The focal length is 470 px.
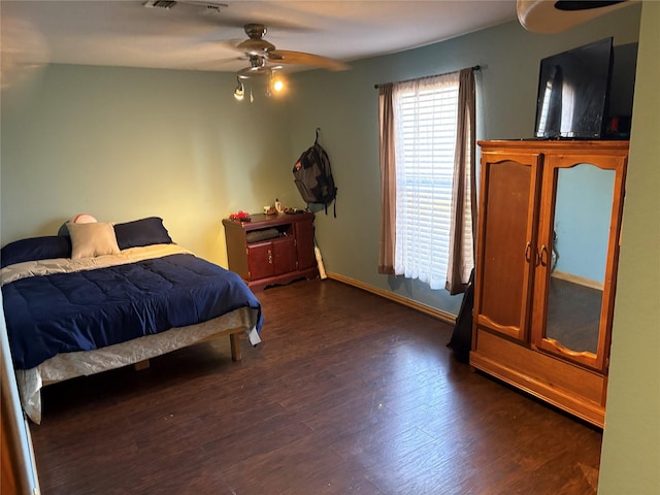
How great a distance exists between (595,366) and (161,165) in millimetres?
4198

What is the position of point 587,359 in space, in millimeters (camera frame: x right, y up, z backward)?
(1370, -596, -2486)

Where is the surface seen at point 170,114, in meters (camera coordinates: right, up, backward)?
(-1.64, 1.36, -4.80)

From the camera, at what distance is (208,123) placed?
504cm

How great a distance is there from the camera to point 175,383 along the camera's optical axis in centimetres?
319

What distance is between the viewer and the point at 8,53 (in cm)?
350

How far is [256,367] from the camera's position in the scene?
132 inches

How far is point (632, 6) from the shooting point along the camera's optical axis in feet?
8.45

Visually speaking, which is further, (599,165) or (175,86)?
(175,86)

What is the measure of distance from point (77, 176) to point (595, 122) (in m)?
4.25

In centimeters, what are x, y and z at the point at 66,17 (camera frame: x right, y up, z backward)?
(-151, 132, -267)

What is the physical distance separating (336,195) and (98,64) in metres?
2.60

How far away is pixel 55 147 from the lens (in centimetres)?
426

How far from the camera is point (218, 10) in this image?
263 cm

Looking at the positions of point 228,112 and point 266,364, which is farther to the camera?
point 228,112

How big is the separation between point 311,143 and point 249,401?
10.6ft

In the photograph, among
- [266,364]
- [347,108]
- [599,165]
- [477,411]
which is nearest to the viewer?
[599,165]

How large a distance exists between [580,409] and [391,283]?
2278mm

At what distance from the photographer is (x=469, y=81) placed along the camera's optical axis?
3.45 meters

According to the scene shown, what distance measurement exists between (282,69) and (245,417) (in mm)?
3604

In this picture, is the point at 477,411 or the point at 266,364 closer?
the point at 477,411

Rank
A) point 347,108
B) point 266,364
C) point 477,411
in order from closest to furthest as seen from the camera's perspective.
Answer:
point 477,411 < point 266,364 < point 347,108

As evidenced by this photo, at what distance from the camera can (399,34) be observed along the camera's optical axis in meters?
3.39
